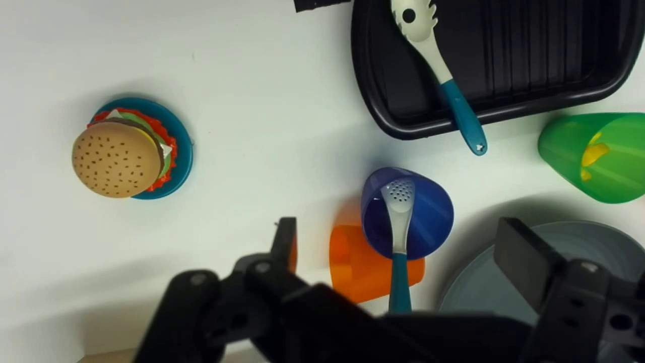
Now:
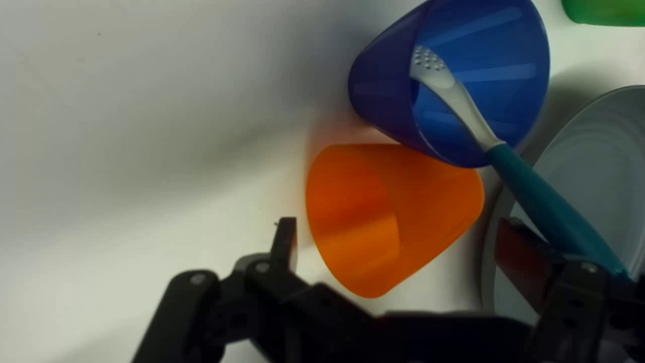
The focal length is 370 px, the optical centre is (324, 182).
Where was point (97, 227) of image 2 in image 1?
[226, 234]
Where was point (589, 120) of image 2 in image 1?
[547, 230]
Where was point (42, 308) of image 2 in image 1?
[199, 263]
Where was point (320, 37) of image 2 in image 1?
[350, 159]
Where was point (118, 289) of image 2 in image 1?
[229, 263]
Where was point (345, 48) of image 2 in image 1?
[364, 166]
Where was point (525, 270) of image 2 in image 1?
on the gripper
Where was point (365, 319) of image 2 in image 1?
on the gripper
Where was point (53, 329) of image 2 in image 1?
hidden
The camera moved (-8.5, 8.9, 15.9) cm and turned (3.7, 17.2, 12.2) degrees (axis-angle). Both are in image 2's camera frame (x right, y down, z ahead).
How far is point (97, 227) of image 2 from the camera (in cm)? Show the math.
Same point in image 1: (226, 234)
Lens distortion: small
Corrected for the turn = (226, 234) rotated by (-3.7, -17.2, -12.2) degrees = (110, 303)
Disparity in y = 303 - 227 = 76 px
Pixels from centre = 303 - 182 = 121 px
Depth = (focal length * move down - pixels from centre * move ahead) / disparity = (370 * 8.9 - 121 * 15.9) / 76 = (3293 - 1923.9) / 76 = 1369.1 / 76 = 18.0 cm
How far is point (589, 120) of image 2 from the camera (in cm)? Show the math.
Same point in image 1: (547, 230)
Lens distortion: small
Corrected for the turn = (547, 230) rotated by (-3.7, -17.2, -12.2) degrees = (424, 215)
Disparity in x = 424 - 589 = -165 px
Pixels from centre = 424 - 324 = 100 px
Depth = (focal length * move right - pixels from centre * move ahead) / disparity = (370 * (-8.5) - 100 * 15.9) / (-165) = (-3145 - 1590) / (-165) = -4735 / (-165) = 28.7 cm
